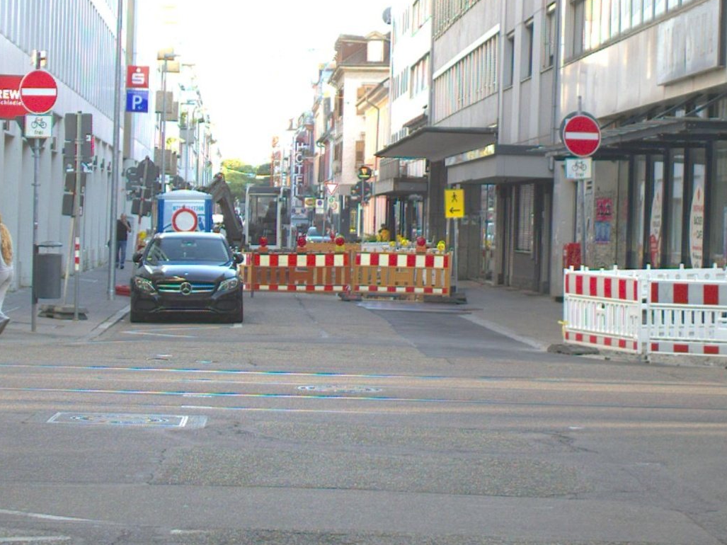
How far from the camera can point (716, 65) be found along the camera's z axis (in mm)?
36684

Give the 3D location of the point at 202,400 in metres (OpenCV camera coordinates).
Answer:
(-1.42, 1.12, 21.45)

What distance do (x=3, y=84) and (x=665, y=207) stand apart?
39.6ft

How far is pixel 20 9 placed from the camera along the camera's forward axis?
42.9 metres

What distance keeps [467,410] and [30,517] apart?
9059 mm

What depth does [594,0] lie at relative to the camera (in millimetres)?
52084

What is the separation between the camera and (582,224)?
52.4 metres

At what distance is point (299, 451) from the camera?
651 inches

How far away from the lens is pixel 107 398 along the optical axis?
69.1 ft

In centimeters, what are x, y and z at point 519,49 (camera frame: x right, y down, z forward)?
(435, -615, 6755)

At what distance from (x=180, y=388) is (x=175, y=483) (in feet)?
27.3

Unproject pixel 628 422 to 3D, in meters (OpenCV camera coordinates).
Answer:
(2.23, 1.26, 20.57)

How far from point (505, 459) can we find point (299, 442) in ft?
4.99

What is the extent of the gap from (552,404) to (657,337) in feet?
28.0

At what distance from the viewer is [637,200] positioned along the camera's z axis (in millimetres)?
47371

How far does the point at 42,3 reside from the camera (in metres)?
47.3

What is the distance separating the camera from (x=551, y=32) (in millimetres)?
60897
